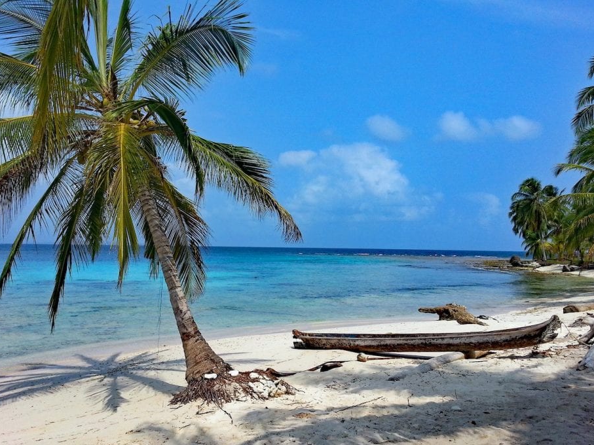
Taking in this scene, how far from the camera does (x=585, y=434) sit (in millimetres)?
3496

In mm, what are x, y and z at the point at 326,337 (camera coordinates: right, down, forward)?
(516, 2030, 7795)

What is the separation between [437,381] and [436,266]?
177 feet

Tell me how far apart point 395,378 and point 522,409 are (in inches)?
59.9

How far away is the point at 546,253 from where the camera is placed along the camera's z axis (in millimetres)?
55482

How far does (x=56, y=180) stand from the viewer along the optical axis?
5.98 meters

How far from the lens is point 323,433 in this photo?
391cm

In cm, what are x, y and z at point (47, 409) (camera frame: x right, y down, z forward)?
(-340, 255, 590)

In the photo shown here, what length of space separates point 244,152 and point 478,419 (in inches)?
174

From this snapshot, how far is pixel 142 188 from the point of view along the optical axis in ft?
18.8

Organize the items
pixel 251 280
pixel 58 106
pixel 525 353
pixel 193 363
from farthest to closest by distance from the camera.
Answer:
pixel 251 280, pixel 525 353, pixel 193 363, pixel 58 106

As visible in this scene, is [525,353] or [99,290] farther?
[99,290]

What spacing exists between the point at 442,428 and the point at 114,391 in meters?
4.72

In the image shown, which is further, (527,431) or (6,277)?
(6,277)

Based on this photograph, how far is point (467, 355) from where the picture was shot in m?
6.40

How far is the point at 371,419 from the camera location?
13.7 feet

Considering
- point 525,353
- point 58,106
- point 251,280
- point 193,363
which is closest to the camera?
point 58,106

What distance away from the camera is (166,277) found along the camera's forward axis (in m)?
5.63

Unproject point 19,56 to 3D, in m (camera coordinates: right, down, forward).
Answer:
(-3.90, -2.33, 6.09)

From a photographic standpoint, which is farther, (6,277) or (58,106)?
(6,277)

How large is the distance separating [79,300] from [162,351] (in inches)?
462

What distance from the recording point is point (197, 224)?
7626 millimetres

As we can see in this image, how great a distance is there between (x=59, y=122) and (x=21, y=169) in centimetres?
191
